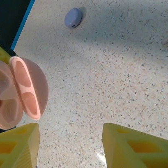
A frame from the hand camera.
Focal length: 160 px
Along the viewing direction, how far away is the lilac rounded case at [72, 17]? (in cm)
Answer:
Somewhere near 37.5 centimetres.
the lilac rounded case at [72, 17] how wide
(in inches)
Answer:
About 2.0 inches, judging by the image.
